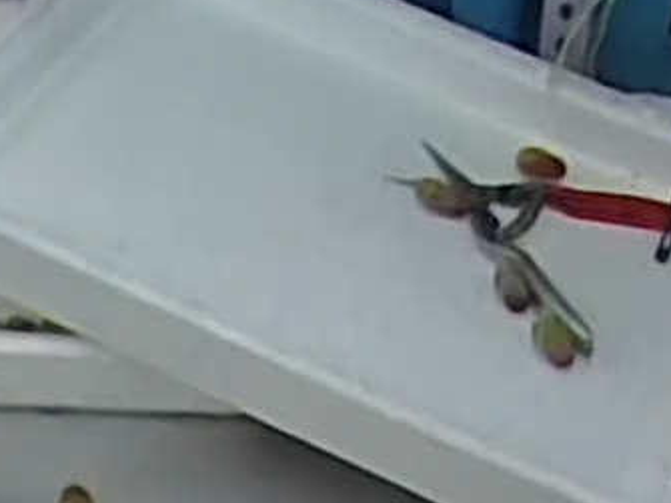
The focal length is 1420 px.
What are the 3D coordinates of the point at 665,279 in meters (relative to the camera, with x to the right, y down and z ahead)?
(0.198, 0.017, 0.844)

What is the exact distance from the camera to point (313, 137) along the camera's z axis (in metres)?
0.88

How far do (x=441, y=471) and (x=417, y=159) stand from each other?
0.793ft

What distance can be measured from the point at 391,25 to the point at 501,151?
0.11m

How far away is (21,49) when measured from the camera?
845mm

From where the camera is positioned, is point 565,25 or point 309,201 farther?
point 565,25

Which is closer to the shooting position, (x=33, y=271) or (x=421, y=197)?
(x=33, y=271)

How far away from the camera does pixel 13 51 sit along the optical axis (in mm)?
839

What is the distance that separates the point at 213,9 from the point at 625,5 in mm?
263

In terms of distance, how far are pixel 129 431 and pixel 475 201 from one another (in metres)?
0.25

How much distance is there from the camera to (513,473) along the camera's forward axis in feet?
2.20

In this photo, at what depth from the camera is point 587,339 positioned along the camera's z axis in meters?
0.78

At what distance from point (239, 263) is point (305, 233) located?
0.05 metres

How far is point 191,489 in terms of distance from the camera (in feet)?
2.71

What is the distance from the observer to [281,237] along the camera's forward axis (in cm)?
80.4

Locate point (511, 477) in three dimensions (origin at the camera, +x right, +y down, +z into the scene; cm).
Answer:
(8.5, 10.8, 67.2)

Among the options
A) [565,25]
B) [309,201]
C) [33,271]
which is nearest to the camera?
[33,271]

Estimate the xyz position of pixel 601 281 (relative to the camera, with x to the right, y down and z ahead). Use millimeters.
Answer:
(155, 17, 821)

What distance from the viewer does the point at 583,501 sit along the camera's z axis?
660mm

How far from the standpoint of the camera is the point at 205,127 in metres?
0.87

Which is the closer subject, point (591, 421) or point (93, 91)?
point (591, 421)

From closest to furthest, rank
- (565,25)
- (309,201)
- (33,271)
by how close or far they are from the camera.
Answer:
1. (33,271)
2. (309,201)
3. (565,25)

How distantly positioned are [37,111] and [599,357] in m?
0.35
